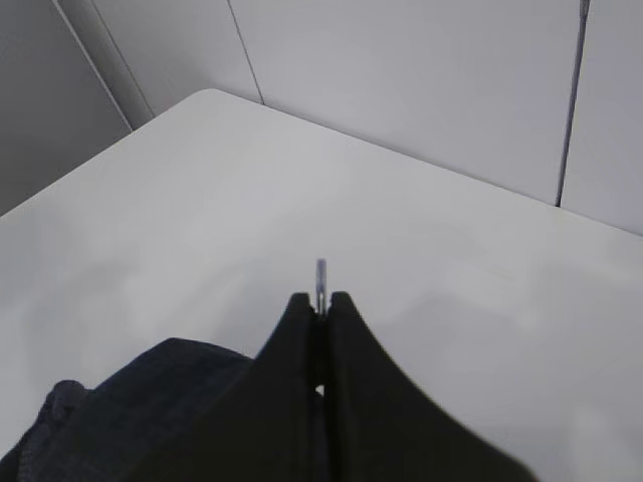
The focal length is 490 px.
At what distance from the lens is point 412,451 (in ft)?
0.200

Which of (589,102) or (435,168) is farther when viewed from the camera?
(435,168)

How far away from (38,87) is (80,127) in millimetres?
118

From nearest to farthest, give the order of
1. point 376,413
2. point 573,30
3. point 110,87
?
point 376,413 < point 573,30 < point 110,87

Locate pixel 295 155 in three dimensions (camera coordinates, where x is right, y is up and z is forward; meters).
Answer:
(-0.032, 0.078, 0.564)

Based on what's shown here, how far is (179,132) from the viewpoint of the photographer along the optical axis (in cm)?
67.8

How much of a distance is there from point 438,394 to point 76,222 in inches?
18.10

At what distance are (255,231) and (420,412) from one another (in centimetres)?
42.3

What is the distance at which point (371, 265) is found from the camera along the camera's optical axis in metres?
0.417

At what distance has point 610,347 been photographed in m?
0.316

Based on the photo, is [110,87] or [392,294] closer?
[392,294]

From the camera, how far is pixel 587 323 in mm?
332

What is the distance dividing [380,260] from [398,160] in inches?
5.32

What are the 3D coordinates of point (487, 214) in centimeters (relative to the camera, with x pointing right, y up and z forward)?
(14.1, 0.7, 42.4)

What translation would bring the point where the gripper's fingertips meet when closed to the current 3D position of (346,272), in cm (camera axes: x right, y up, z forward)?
(2.0, -1.7, 29.7)

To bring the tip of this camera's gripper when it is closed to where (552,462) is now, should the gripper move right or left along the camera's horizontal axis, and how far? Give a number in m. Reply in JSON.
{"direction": "right", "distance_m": 0.130}

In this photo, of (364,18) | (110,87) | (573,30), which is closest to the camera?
(573,30)

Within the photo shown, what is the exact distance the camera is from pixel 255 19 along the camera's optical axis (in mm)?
551

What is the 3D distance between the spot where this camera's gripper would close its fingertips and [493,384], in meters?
0.240

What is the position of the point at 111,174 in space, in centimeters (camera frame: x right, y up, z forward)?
(-27.6, 6.3, 64.2)

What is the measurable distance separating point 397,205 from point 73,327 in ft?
1.043

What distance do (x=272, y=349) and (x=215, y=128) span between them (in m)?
0.602

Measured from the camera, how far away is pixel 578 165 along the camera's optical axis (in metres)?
0.371

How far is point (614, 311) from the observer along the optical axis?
33.2 centimetres

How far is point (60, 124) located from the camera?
1.074 meters

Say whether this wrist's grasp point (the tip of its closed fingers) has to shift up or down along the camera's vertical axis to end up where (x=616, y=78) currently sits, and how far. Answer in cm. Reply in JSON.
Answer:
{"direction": "up", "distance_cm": 11.6}

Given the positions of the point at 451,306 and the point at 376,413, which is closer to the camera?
the point at 376,413
